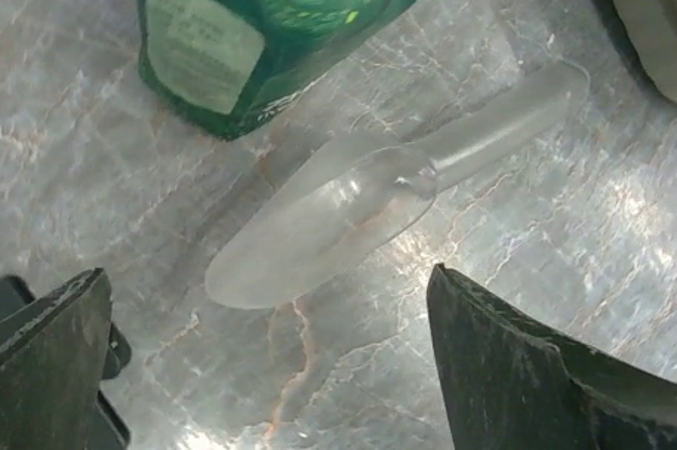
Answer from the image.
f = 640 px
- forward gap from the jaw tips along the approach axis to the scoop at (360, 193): 12.7 cm
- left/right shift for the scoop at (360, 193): right 4.4 cm
